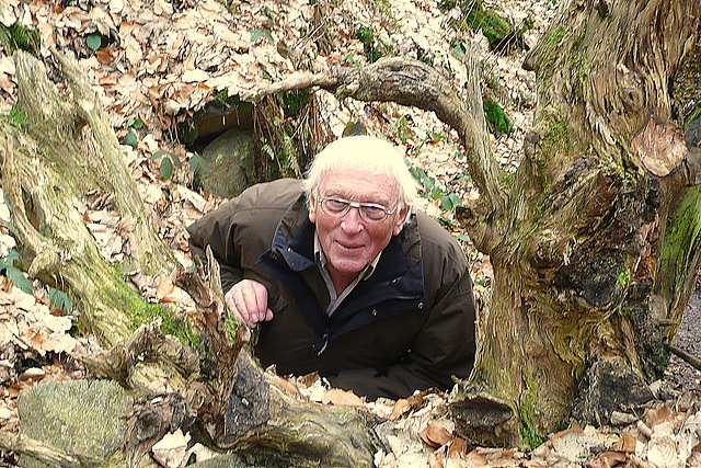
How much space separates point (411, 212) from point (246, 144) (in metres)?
2.86

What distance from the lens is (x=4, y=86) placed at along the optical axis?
482 centimetres

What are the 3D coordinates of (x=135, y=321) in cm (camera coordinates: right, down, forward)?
(-86, 35, 248)

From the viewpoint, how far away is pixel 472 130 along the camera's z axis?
2.37m

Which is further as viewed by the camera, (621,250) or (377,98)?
(377,98)

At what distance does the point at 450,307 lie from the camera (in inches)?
134

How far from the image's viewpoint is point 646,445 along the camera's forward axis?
74.7 inches

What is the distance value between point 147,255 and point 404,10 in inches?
281

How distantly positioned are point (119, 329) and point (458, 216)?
1.40 m

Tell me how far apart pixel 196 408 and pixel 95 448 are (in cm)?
94

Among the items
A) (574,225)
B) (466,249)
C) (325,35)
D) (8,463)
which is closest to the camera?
(574,225)

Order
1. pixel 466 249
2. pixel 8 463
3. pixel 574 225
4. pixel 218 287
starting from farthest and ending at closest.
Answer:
pixel 466 249
pixel 8 463
pixel 218 287
pixel 574 225

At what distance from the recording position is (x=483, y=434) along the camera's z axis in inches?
83.0

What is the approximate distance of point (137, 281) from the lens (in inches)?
104

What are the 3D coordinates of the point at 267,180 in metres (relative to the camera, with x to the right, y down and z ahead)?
(-0.78, -0.51, 5.85)

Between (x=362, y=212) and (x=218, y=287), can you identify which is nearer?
(x=218, y=287)

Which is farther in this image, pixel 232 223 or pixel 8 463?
pixel 232 223

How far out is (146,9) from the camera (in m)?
5.97

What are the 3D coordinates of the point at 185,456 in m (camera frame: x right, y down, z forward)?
(-0.63, 0.85, 2.36)

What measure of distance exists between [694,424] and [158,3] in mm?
5817

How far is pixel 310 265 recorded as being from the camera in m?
3.25

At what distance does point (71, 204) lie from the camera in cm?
271

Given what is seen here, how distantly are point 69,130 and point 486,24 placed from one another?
25.9 feet
